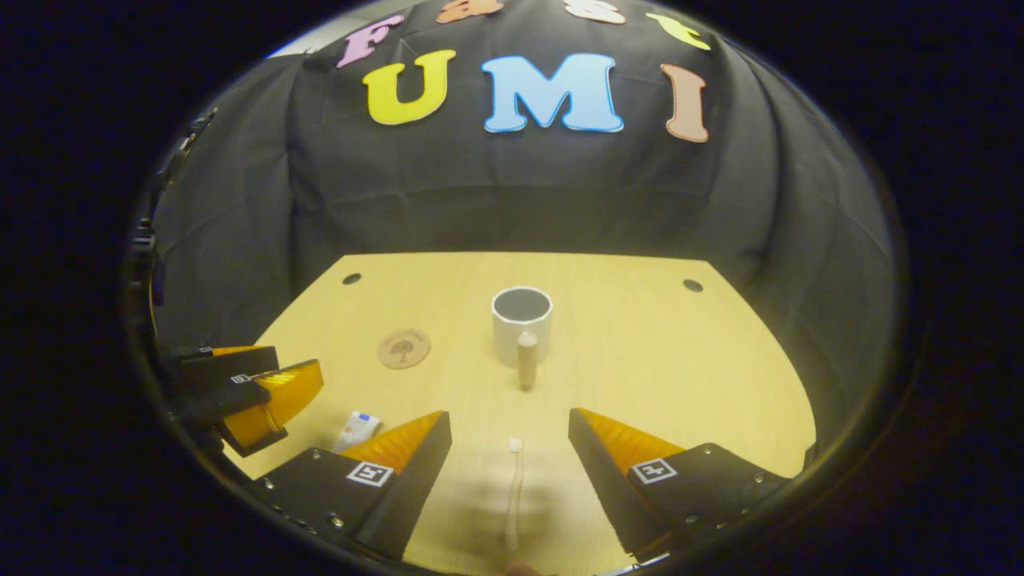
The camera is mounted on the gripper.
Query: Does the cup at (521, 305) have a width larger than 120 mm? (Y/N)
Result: N.
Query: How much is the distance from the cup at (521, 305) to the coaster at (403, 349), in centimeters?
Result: 20.1 cm.
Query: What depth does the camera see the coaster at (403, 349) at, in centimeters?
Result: 36.9 cm.
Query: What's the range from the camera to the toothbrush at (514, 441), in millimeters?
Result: 251 mm.
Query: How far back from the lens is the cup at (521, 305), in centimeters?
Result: 36.7 cm.
